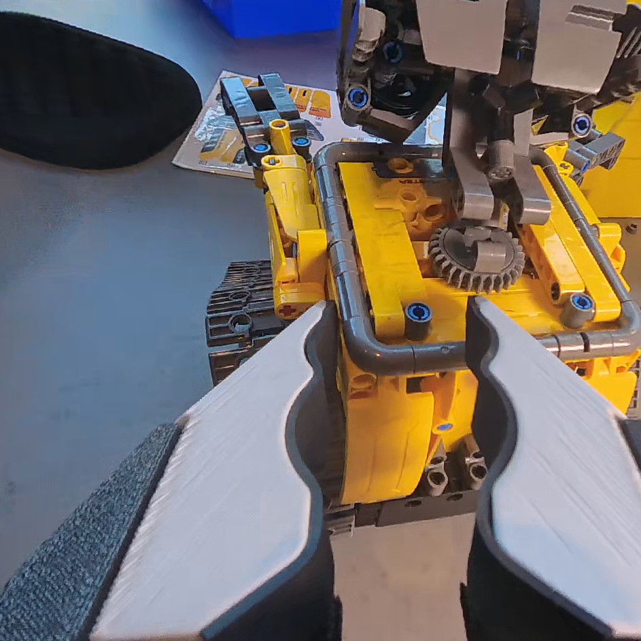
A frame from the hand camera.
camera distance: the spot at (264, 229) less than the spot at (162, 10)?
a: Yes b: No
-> a
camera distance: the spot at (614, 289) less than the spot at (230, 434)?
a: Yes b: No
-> b
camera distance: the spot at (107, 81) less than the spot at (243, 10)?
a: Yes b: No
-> a
